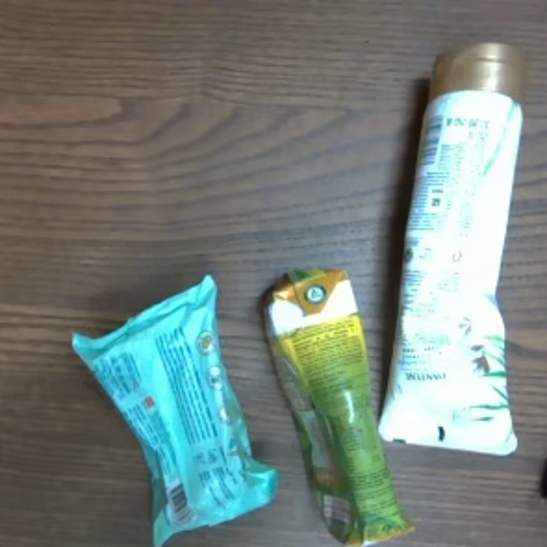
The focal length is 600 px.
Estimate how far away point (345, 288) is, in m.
0.29
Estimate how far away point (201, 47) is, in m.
0.35
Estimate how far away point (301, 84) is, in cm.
34.7
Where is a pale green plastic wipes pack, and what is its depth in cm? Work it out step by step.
Location: (156, 362)
Edge pixels: (143, 313), (228, 520)
Size in the image = √((228 − 143)² + (520 − 313)²) = 224 px
Actual size ≈ 12.1 cm
Depth = focal length × actual size ÷ size in the image = 600 × 12.1 ÷ 224 = 32.4 cm
